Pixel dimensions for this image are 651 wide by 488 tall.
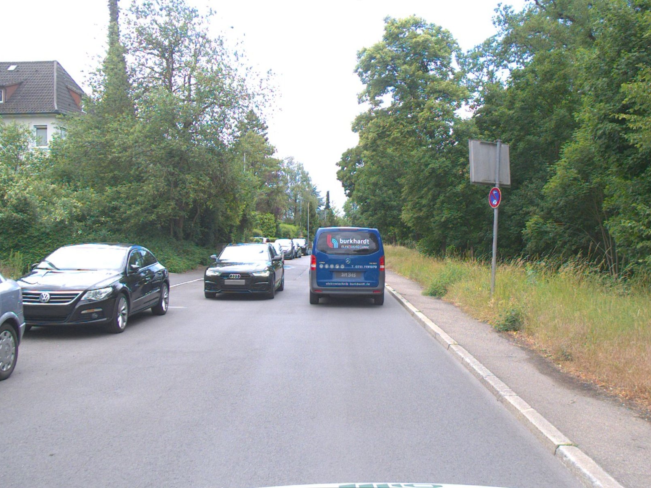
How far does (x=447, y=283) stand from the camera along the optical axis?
721 inches

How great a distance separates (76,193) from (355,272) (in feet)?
79.8

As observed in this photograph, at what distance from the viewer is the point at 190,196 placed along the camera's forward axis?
3094 cm

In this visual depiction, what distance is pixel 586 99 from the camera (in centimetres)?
2169

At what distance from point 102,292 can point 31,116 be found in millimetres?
37937

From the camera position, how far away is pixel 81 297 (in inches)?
404

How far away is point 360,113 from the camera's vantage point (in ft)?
133

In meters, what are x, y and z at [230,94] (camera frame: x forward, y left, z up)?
(32.53, 4.67, 7.00)

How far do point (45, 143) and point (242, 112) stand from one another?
52.8 feet

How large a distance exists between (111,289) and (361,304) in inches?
288

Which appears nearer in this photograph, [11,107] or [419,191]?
[419,191]

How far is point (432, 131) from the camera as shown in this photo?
120ft

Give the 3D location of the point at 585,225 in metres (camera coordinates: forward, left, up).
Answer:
(31.44, -12.66, 0.84)

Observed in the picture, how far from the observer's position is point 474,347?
9211 millimetres

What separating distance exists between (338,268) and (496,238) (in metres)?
33.2

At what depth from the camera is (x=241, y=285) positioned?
17.4 metres

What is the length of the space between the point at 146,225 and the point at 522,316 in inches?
908

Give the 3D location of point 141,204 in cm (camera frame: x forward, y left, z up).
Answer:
(2972, 820, 169)

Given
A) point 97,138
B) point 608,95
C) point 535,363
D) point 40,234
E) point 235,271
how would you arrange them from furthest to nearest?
1. point 97,138
2. point 40,234
3. point 608,95
4. point 235,271
5. point 535,363

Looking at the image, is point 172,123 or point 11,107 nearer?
point 172,123

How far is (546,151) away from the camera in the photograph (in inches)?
1411

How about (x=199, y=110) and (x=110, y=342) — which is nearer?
(x=110, y=342)

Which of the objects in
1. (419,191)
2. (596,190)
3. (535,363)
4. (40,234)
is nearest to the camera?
(535,363)
